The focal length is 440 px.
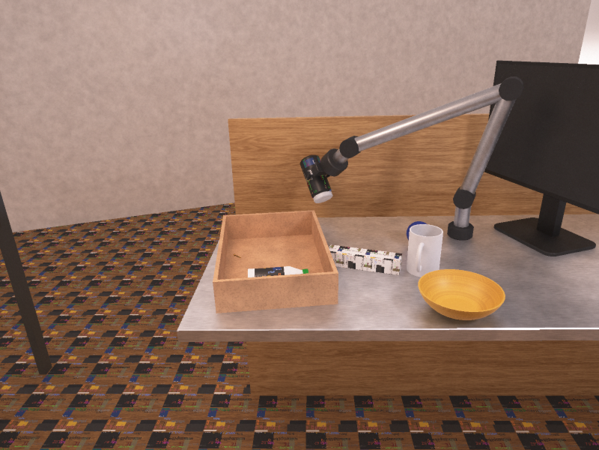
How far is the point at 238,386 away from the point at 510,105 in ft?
5.21

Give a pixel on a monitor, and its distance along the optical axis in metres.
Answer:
(550, 149), 1.172 metres

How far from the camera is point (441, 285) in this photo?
3.198ft

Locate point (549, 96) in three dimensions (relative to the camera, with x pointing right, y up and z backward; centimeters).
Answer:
(65.3, 33.5, -115.1)

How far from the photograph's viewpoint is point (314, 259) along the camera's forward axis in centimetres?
114.0

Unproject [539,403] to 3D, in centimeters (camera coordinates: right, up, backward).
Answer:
(101.5, -75.5, -186.6)

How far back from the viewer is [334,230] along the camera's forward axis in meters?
1.32

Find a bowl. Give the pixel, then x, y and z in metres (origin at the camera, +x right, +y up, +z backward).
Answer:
(460, 294), at (0.352, -0.151, -0.962)

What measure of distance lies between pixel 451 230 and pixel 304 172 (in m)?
0.48

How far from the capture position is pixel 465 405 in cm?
186.8

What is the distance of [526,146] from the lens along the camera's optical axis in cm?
124.7

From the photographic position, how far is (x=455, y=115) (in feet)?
3.69

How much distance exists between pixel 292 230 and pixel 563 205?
0.74m

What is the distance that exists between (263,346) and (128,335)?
0.94 meters

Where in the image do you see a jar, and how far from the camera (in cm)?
(316, 181), 137.6 cm

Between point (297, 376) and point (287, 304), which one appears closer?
point (287, 304)

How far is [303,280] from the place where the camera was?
92.1 centimetres

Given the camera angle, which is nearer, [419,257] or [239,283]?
[239,283]

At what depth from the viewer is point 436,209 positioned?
1.59 m

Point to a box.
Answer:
(366,259)

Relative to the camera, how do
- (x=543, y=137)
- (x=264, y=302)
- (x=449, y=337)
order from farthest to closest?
(x=543, y=137) > (x=264, y=302) > (x=449, y=337)
